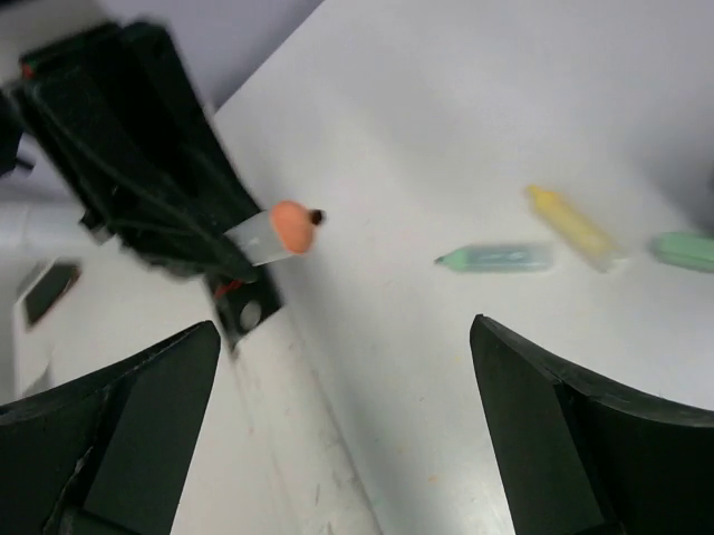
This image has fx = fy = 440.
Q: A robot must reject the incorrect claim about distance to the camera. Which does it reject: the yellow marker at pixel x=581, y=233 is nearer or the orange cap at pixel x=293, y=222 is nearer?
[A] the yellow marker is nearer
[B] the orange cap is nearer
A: A
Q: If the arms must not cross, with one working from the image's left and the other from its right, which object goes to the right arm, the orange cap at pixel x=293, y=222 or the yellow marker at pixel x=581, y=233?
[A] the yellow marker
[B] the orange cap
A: A
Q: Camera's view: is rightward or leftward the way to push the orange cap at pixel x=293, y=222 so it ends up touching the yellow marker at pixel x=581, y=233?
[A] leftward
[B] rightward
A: B
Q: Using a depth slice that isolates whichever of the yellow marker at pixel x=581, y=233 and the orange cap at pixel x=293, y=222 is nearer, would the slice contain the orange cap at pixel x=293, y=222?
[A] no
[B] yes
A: B
